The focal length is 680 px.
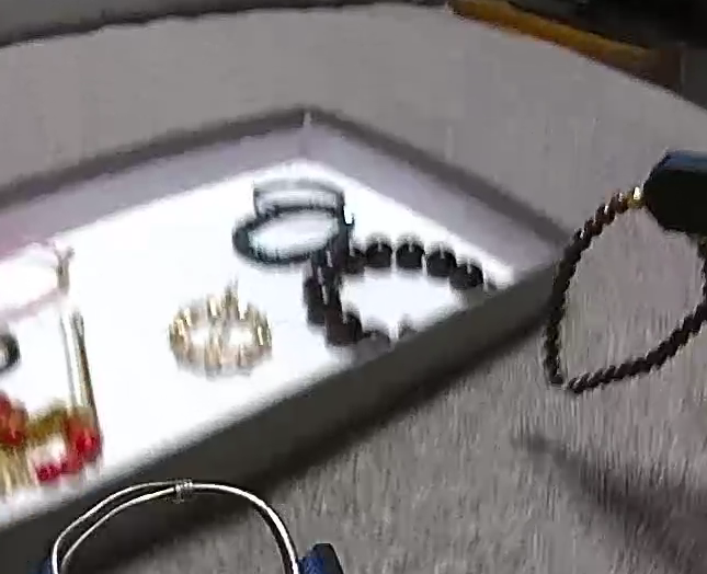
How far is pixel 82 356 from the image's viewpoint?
0.23m

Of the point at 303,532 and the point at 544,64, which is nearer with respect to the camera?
the point at 303,532

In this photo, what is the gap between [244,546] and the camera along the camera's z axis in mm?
178

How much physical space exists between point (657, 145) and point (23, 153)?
522 millimetres

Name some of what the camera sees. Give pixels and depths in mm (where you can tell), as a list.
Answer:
- thin silver wire bangle [185, 491]
- dark maroon bead bracelet [640, 348]
- shallow grey tray [331, 400]: 200 mm

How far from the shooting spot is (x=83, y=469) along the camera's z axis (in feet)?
0.62

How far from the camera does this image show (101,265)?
29.1 cm

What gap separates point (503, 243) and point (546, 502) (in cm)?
15.3

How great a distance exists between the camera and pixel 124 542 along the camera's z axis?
0.537ft

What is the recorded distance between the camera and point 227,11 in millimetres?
845

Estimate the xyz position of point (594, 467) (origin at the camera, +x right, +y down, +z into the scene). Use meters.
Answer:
(0.085, 0.057, 0.217)

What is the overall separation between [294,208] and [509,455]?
0.18 m

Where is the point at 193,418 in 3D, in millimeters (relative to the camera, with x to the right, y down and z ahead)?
(-53, 44, 217)

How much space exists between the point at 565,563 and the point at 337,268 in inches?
6.20

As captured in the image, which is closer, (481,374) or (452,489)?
(452,489)

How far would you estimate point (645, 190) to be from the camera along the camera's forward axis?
17.3 cm

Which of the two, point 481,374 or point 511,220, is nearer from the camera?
point 481,374

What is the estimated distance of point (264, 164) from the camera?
0.39 meters
